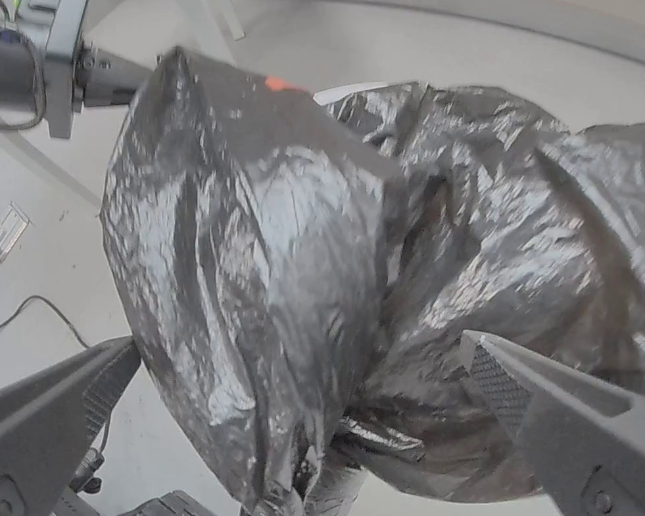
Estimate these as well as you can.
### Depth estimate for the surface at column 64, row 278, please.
Approximately 50.9 cm

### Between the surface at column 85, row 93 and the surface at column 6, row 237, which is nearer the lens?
The surface at column 85, row 93

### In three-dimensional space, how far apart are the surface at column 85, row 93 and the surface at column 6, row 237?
Approximately 67.8 cm

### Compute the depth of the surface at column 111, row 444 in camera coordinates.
Approximately 40.6 cm

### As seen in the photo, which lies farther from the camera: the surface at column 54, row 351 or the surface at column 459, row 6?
The surface at column 459, row 6

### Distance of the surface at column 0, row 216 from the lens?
Approximately 59.0 cm

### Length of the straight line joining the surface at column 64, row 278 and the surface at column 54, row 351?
Approximately 12.9 cm

